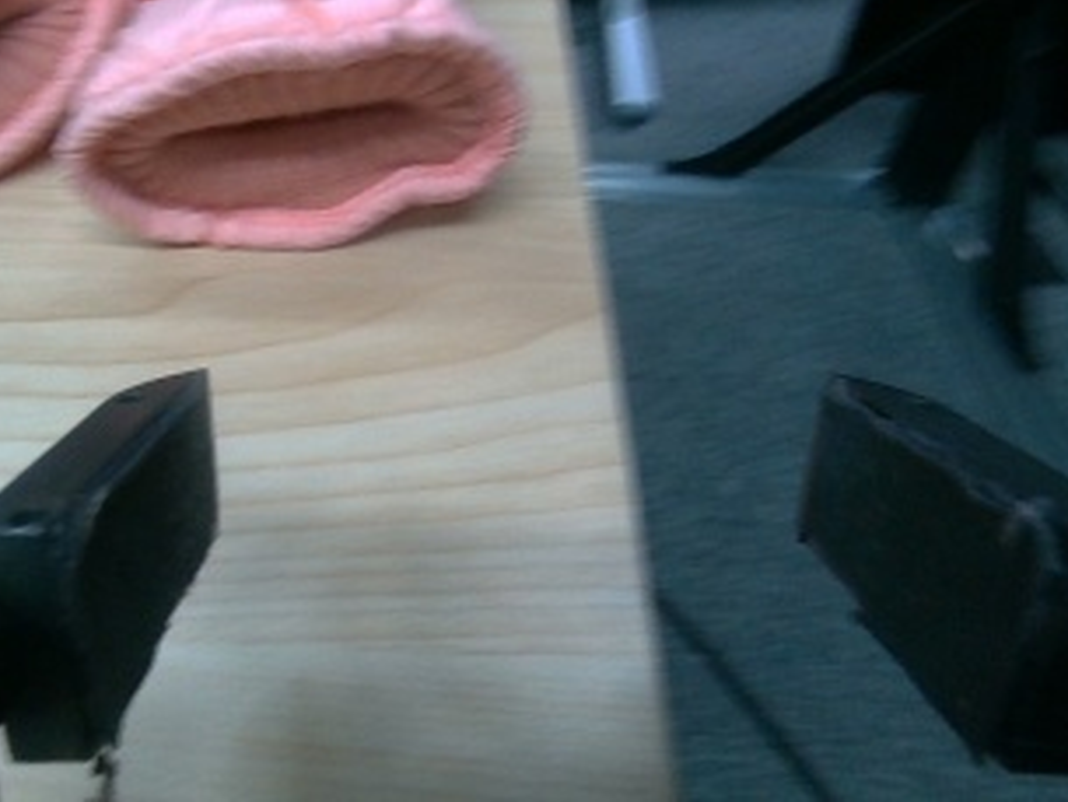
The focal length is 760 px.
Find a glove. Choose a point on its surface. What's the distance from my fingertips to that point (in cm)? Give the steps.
Where the fingertips would meet: at (493, 425), depth ≈ 11.2 cm
Glove: at (295, 106), depth ≈ 15.8 cm
Forward = object depth − fingertip depth = 15.8 − 11.2 = 4.6 cm
Right of the fingertips ≈ -3.7 cm
Down from the fingertips ≈ -6.4 cm
Distance = √(forward² + right² + down²) = √(4.6² + (-3.7)² + (-6.4)²) = 8.7 cm
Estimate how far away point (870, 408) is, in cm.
8.2
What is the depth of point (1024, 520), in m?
0.062
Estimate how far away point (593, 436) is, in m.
0.146
